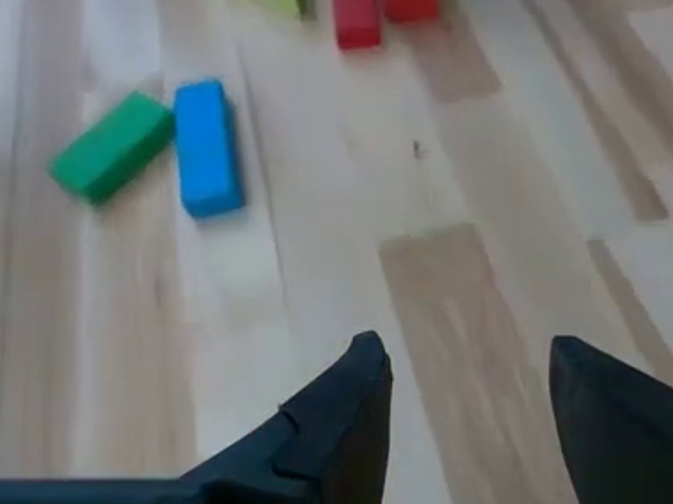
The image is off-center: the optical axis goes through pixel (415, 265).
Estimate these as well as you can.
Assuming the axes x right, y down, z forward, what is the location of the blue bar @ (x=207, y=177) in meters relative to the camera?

(-0.096, -0.040, 0.268)

